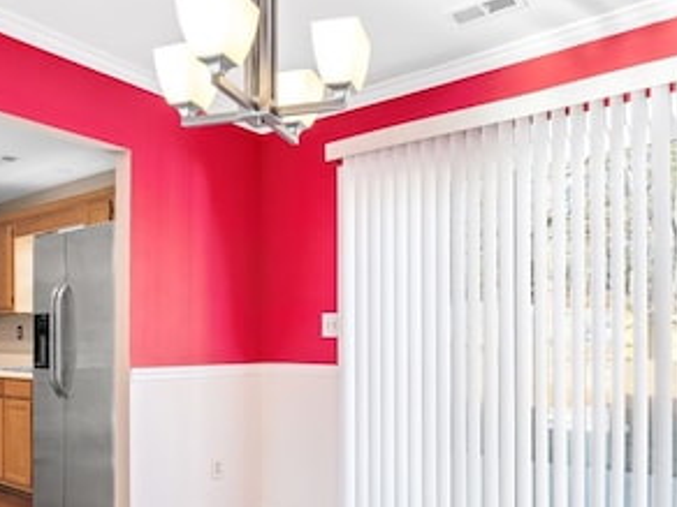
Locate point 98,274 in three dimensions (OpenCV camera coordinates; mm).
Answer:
(-1342, 137, 3644)

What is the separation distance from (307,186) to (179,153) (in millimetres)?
767

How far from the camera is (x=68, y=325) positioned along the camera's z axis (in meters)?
3.81

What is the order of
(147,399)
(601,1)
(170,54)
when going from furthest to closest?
(147,399)
(601,1)
(170,54)

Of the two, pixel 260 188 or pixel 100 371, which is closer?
pixel 100 371

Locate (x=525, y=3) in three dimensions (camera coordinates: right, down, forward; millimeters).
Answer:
(781, -1020, 2823)

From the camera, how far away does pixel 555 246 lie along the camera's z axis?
291cm

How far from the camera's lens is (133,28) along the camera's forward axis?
307cm

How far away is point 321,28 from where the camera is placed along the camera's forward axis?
1809mm

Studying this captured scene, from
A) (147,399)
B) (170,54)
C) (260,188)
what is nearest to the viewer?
(170,54)

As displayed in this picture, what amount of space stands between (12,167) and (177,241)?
6.87 feet

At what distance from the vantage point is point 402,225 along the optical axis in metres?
3.49

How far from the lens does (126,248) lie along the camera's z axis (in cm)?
340

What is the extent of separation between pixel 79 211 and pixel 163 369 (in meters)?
2.11

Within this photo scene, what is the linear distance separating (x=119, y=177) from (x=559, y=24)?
89.7 inches

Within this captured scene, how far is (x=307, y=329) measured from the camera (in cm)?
389

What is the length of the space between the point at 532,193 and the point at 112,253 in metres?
2.22

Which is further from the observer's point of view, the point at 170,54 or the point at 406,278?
the point at 406,278

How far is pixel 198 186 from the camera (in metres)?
3.81

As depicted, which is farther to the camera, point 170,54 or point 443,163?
point 443,163

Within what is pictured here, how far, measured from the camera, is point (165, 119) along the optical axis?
12.0ft

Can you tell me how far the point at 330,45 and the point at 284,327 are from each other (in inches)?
96.4

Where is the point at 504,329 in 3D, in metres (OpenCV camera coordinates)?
(0.80, 0.38, 3.03)
